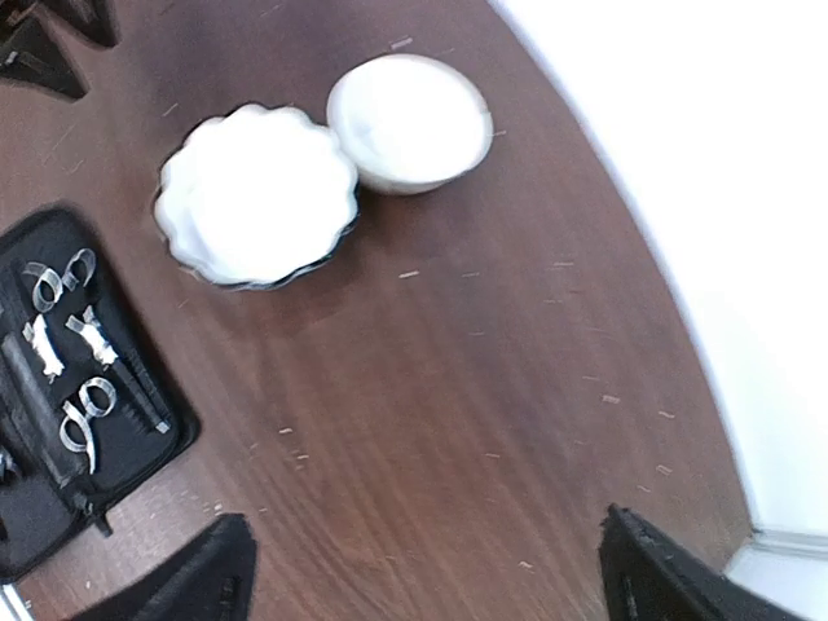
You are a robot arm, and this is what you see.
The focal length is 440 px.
(1) To centre the scissors by extending the frame, which side should I extend, right or left?
Solution: Left.
(2) Left or right: which direction should I push the scalloped white bowl at (256, 194) to close its gap with the photo's centre line?
Solution: Right.
(3) I want a half-size crop that excludes the scissors. Which half do I discard, left or right?
Solution: Left.
